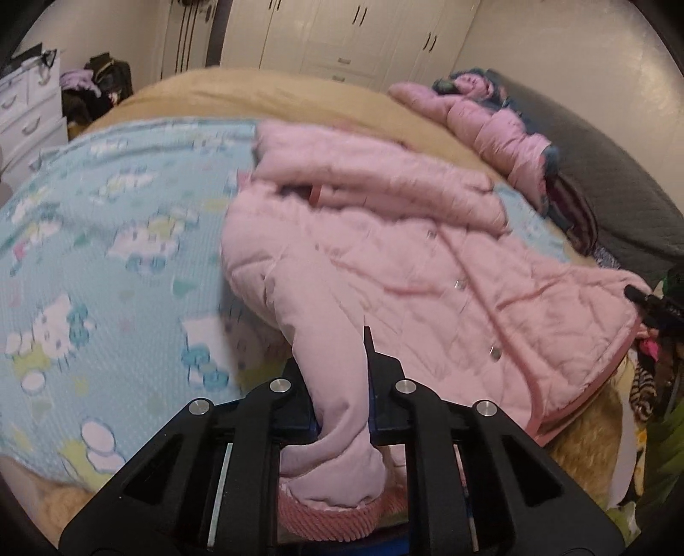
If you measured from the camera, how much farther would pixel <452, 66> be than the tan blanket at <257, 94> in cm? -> 133
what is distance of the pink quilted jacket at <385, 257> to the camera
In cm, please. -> 29
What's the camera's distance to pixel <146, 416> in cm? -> 13
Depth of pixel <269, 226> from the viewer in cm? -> 15
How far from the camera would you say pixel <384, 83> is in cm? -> 220
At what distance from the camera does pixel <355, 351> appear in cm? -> 9
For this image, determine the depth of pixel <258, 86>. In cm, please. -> 87
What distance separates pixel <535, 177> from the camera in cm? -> 71
